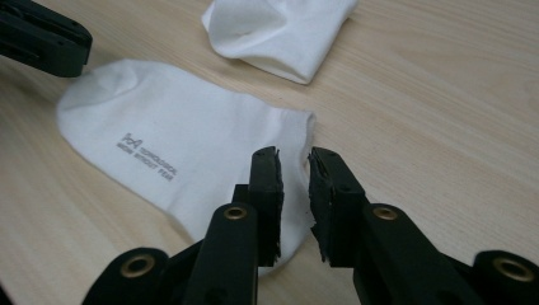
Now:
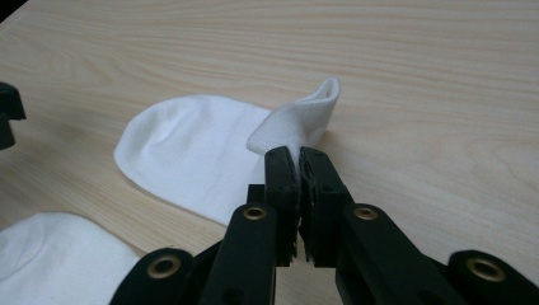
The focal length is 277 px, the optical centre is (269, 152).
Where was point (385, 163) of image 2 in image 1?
[453, 83]
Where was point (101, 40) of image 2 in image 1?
out of view
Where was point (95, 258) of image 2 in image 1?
[176, 103]
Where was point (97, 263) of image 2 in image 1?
[177, 107]
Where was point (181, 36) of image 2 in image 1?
out of view
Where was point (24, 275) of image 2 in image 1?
[106, 102]
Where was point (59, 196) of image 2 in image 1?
[135, 52]
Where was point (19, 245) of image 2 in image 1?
[98, 81]
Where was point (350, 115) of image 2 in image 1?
[426, 42]
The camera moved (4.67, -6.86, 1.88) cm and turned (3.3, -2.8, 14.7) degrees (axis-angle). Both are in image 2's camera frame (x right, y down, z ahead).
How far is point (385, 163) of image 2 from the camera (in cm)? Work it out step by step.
In image 1: (453, 83)
Lens distortion: small
Without the rotation = (453, 83) rotated by (-3.3, 2.8, -14.7) degrees = (447, 51)
Shift in y = 51 - 163 = -112 px
Pixels from centre = 51 - 152 = -101 px
Depth = (focal length × move down - pixels from centre × move ahead) / shift = (277 × (-6.86) - (-101) × 1.88) / (-112) = (-1900.22 - (-189.88)) / (-112) = -1710.34 / (-112) = 15.3 cm
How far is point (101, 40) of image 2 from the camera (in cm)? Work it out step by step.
In image 1: out of view, so can't triangulate
Depth ≈ 29.7 cm
